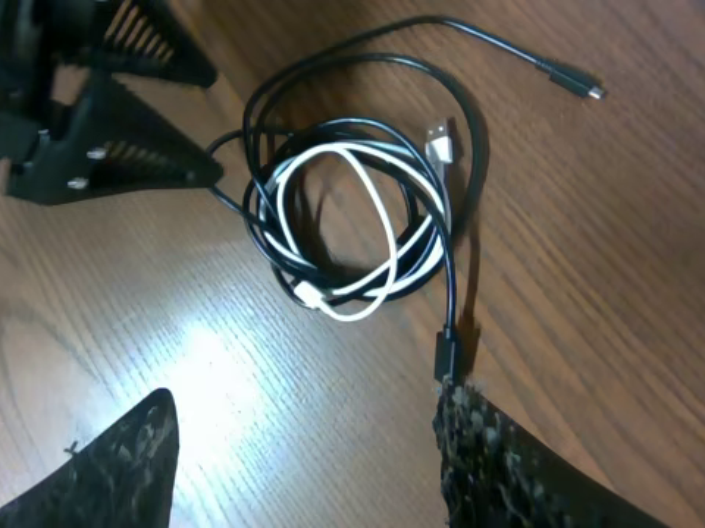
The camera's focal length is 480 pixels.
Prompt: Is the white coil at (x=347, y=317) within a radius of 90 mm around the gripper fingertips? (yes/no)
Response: no

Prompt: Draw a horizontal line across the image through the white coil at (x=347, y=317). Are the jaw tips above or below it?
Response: below

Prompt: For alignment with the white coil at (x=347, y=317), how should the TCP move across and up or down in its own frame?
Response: right 29 mm, down 73 mm

